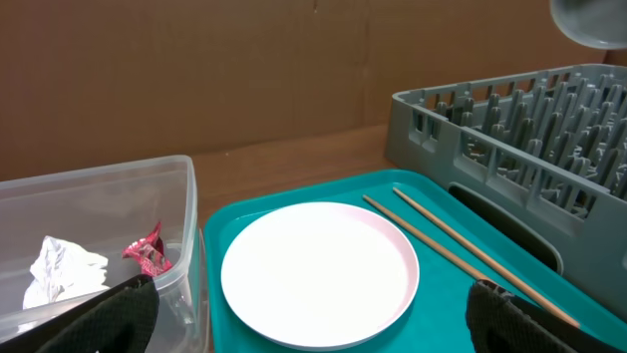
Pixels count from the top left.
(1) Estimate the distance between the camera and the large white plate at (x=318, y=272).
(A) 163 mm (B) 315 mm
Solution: (B)
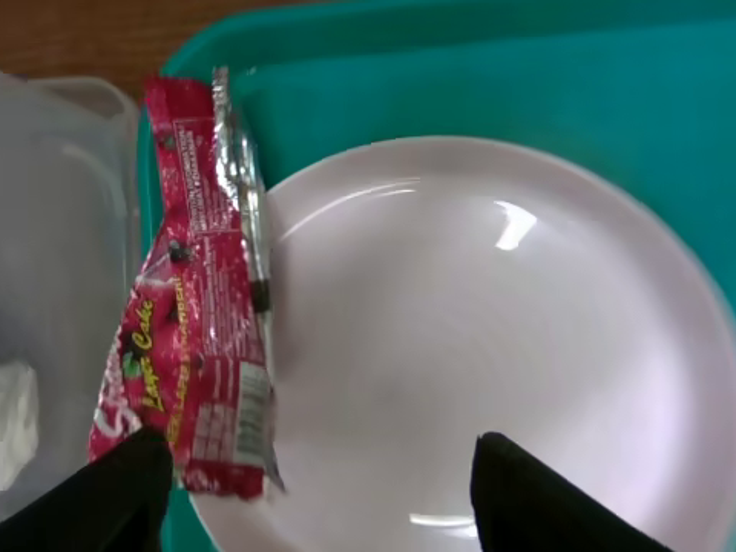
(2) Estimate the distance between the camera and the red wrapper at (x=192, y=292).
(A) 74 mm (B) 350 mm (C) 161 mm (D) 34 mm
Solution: (C)
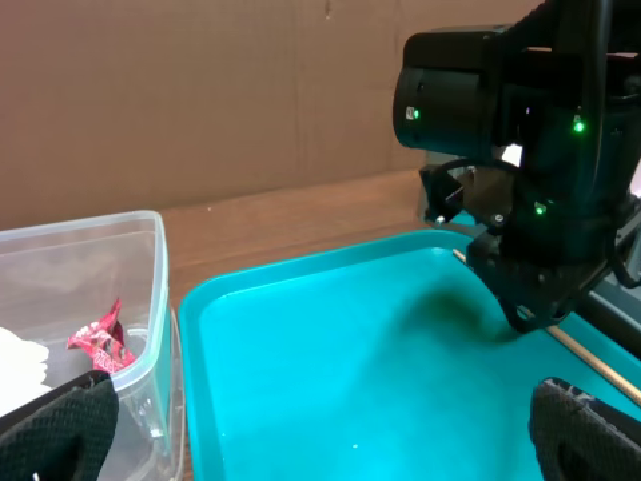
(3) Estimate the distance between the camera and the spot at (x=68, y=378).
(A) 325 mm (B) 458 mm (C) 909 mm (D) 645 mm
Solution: (A)
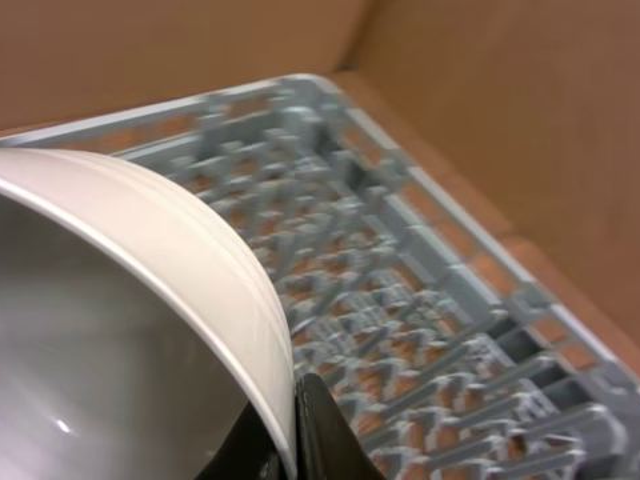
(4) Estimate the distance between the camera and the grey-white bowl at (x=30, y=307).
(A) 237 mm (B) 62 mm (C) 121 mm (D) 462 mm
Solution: (C)
